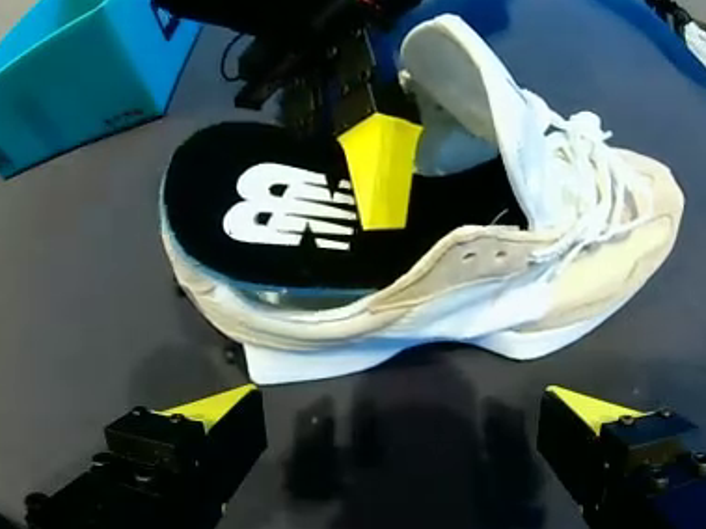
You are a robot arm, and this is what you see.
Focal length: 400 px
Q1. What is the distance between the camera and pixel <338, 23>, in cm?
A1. Pixel <338, 23> sits 15.9 cm from the camera.

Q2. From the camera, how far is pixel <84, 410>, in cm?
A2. Pixel <84, 410> appears at a camera distance of 22.7 cm.

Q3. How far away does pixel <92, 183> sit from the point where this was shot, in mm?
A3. Pixel <92, 183> sits 325 mm from the camera.

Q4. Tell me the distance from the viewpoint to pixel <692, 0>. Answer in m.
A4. The distance from the camera to pixel <692, 0> is 1.278 m.

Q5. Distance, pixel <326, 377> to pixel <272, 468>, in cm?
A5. Pixel <272, 468> lies at a distance from pixel <326, 377> of about 6.3 cm.

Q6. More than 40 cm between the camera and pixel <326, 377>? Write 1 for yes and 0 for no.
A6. 0

